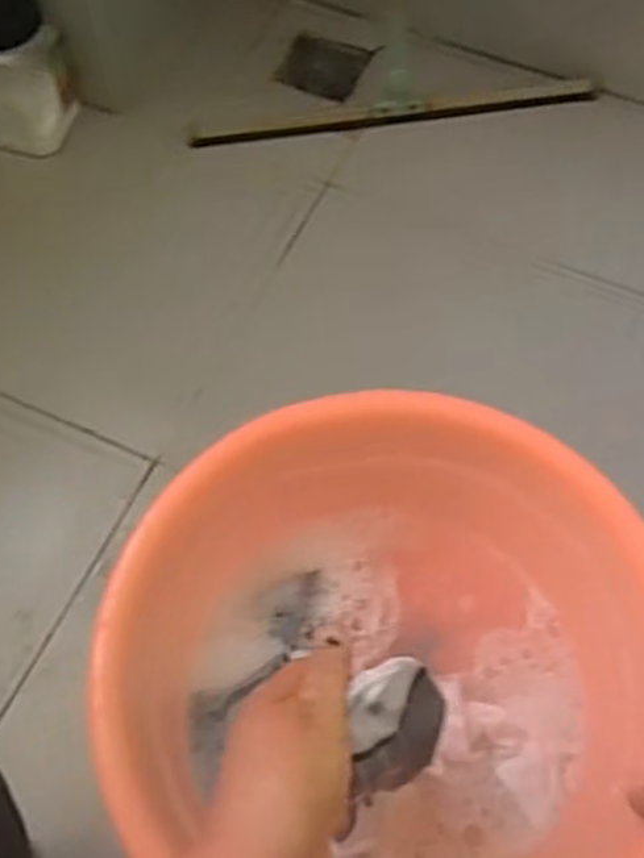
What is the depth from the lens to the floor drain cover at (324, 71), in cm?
116.6
